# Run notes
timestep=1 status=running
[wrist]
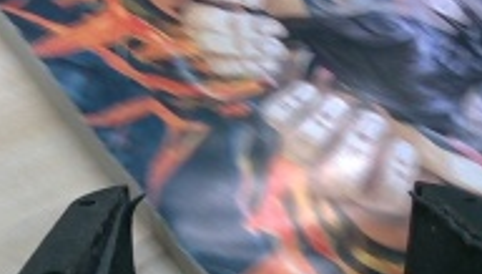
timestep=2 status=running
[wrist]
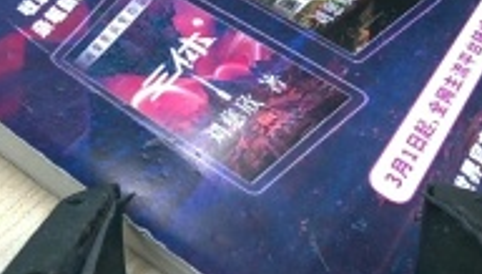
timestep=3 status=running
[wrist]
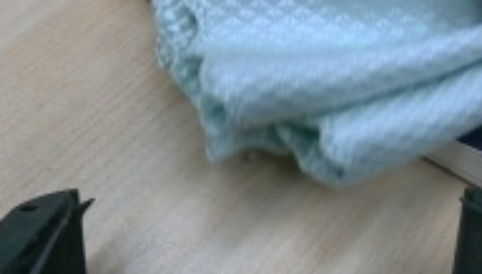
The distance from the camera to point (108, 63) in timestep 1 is 136 mm.
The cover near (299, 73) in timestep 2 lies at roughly 133 mm from the camera.
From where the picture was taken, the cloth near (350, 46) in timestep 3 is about 110 mm away.
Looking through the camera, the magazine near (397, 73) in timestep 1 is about 145 mm away.
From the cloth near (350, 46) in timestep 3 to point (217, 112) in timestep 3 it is 31 mm.
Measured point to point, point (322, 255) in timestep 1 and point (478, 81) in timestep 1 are 67 mm apart.
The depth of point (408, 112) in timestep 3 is 102 mm.
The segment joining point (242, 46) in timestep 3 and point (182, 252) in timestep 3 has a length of 42 mm.
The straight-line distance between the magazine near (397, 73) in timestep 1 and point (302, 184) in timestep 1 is 43 mm.
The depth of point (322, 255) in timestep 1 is 116 mm.
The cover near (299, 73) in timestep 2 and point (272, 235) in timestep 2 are 48 mm apart.
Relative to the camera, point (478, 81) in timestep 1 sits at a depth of 146 mm.
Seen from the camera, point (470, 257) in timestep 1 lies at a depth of 77 mm.
